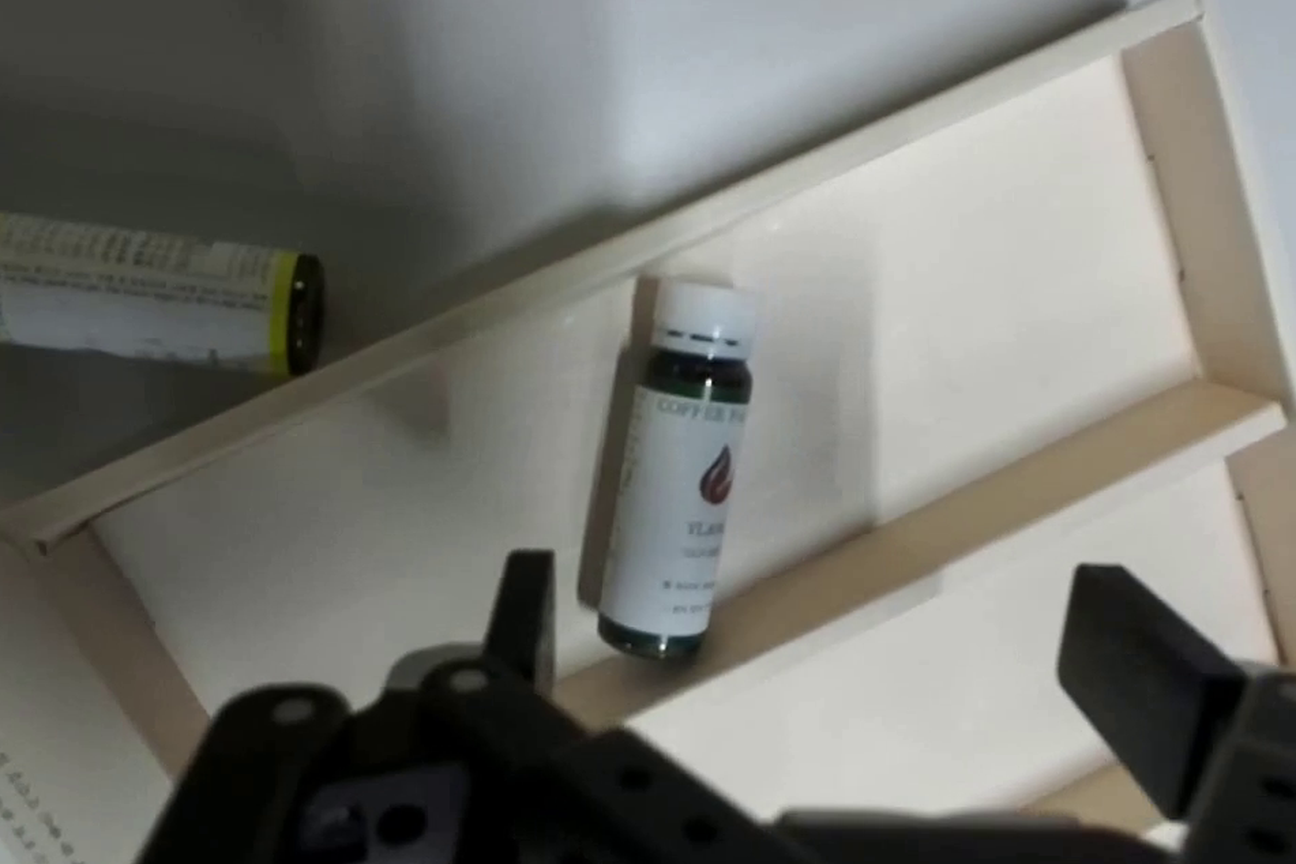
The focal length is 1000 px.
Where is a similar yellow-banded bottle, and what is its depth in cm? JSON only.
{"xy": [126, 292], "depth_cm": 17.8}
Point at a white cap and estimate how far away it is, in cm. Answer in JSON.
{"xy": [705, 319], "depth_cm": 20.4}
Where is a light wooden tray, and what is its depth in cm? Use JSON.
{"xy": [1018, 240], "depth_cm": 21.8}
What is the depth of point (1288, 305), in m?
0.201
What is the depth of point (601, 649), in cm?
22.7
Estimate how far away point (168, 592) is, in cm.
20.8
